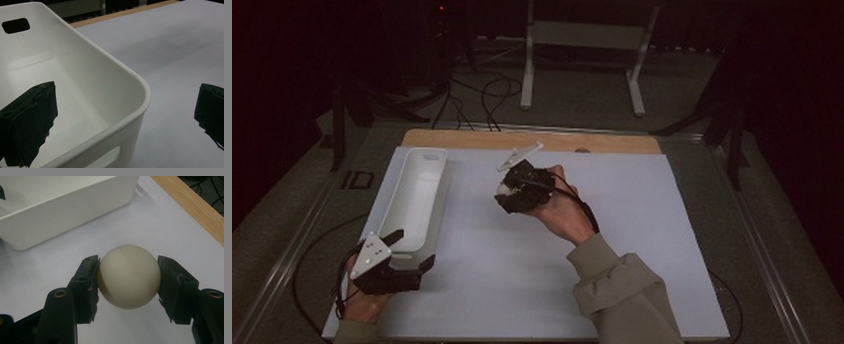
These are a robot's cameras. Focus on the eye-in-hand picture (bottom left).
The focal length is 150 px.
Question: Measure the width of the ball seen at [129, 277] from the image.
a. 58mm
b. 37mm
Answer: b

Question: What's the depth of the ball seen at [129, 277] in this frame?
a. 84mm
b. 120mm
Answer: a

